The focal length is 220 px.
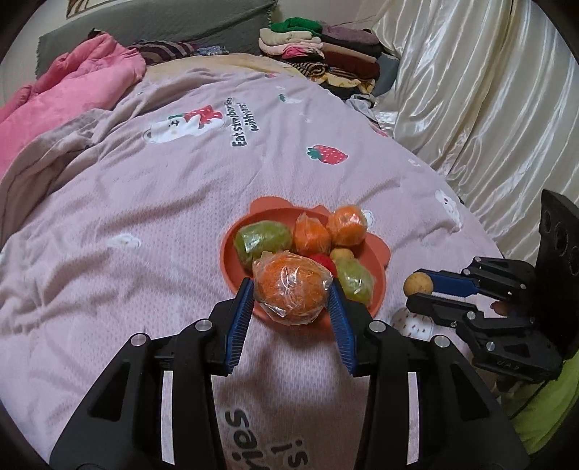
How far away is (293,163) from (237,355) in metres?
0.279

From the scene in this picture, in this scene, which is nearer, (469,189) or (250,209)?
(250,209)

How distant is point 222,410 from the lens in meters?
0.115

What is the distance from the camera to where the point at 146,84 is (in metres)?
0.497

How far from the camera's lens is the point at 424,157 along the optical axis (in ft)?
3.949

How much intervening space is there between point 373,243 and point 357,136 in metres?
0.314

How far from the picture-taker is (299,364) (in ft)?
0.501

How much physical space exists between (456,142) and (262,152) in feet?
4.618

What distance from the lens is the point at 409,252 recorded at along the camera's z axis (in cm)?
24.6

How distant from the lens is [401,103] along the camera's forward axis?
1.151m

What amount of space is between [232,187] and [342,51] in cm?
165.9

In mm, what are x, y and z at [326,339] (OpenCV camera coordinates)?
(31, 91, 170)

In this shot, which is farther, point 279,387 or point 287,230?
point 287,230

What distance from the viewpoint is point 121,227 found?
175mm

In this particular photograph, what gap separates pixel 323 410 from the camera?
0.130 m

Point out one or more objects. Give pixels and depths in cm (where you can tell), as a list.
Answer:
- pink strawberry-print bedspread (181, 203): 21.1 cm
- satin curtain (489, 109)
- orange-red plate (232, 269): 18.6 cm

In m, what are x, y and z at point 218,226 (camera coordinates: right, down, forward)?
(-0.072, -0.005, 0.217)
